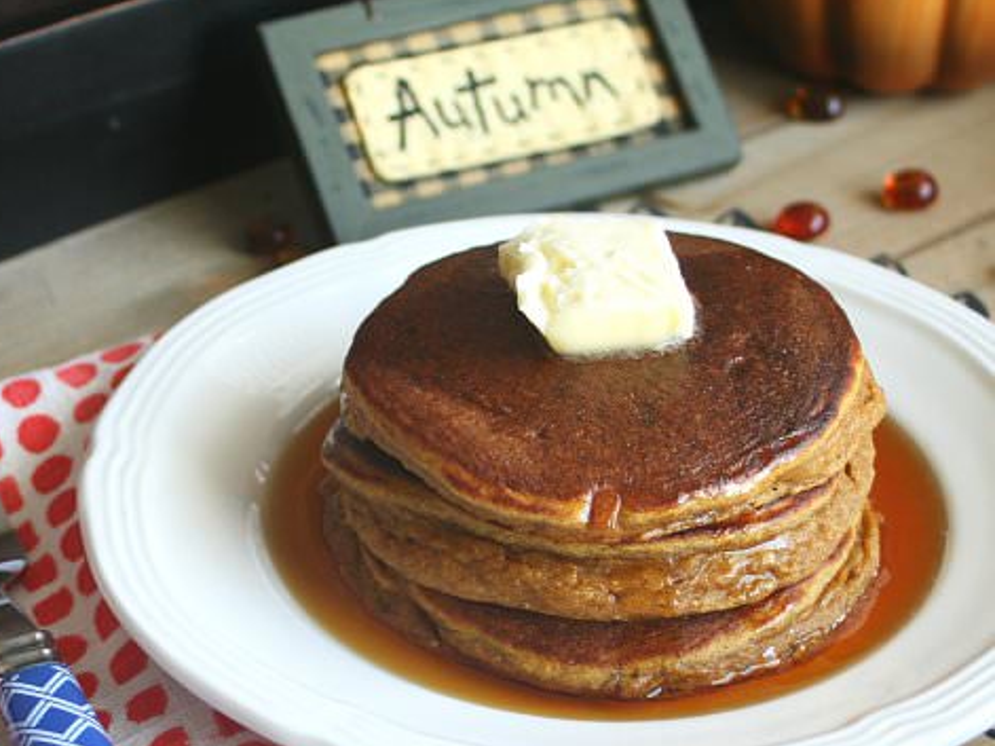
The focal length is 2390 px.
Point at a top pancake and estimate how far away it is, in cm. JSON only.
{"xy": [613, 408], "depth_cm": 55.1}
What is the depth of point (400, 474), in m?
0.566
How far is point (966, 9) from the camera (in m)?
0.796
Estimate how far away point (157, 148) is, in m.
0.773
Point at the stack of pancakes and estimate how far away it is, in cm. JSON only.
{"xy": [607, 480], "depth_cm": 53.8}
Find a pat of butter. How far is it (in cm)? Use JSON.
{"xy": [598, 284], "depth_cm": 56.0}
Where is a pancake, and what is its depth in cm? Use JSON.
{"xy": [617, 641], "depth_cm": 55.6}
